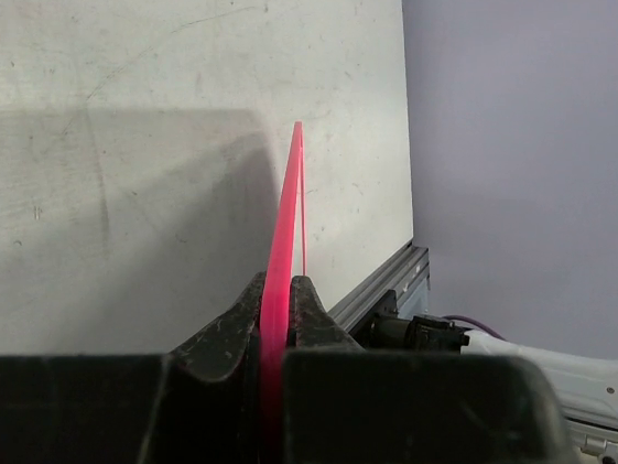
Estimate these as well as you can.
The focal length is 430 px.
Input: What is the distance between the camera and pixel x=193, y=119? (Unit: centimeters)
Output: 33.8 cm
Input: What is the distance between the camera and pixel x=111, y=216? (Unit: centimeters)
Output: 28.2 cm
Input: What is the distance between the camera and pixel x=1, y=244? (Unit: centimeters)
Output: 22.6 cm
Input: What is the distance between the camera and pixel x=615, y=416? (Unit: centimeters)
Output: 44.3 cm
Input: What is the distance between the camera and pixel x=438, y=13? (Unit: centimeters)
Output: 73.4 cm
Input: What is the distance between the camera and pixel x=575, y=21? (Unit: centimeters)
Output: 65.3 cm
